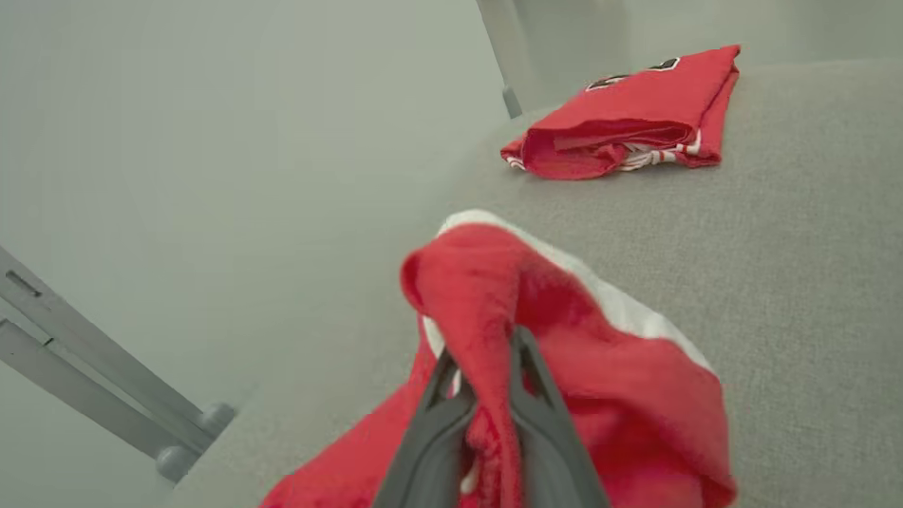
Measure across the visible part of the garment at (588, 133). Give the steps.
Actual span: about 20.6 cm
Edge pixels: (502, 152), (727, 103)
Span in pixels = sqrt((727 - 502)^2 + (152 - 103)^2) = 230 px
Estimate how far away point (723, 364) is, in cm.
23.2
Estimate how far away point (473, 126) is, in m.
1.012
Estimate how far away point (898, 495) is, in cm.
17.3
